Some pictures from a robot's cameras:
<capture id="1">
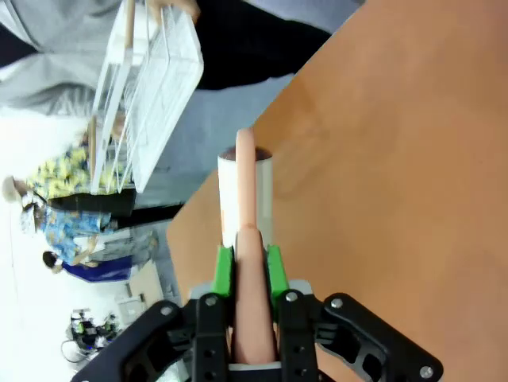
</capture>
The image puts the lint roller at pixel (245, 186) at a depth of 0.20 metres.
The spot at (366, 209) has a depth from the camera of 0.39 metres.
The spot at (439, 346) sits 0.30 metres from the camera.
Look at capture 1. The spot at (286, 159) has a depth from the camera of 0.52 metres.
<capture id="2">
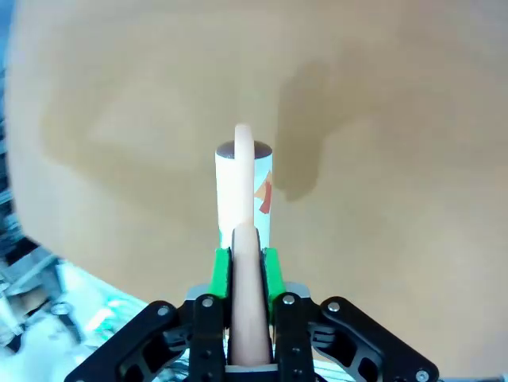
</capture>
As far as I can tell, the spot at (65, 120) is 0.40 metres from the camera.
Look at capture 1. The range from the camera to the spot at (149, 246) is 4.37 metres.
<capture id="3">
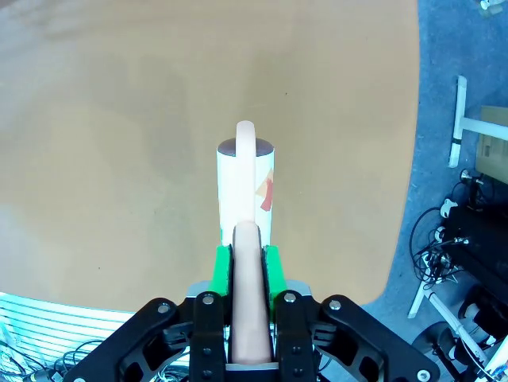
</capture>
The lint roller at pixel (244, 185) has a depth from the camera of 0.20 metres.
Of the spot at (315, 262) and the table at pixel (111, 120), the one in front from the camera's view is the table at pixel (111, 120).
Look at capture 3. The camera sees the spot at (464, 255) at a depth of 1.15 metres.
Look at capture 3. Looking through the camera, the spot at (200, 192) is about 0.38 metres away.
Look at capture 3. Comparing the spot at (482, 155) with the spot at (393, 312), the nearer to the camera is the spot at (482, 155).
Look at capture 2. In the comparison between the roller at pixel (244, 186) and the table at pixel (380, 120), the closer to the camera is the roller.
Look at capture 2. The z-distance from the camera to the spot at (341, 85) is 0.27 metres.
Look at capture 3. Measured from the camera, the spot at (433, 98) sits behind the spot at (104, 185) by 0.77 metres.
